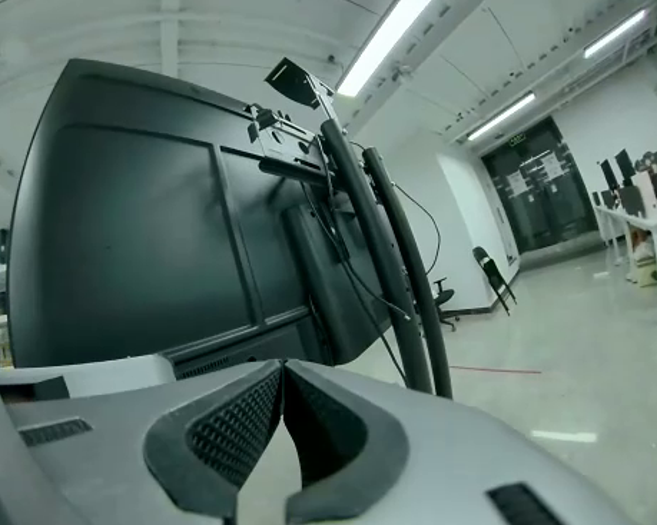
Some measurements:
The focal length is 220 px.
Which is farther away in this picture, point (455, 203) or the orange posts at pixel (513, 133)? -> not found
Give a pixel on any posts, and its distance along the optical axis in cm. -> (384, 255), 42.4 centimeters
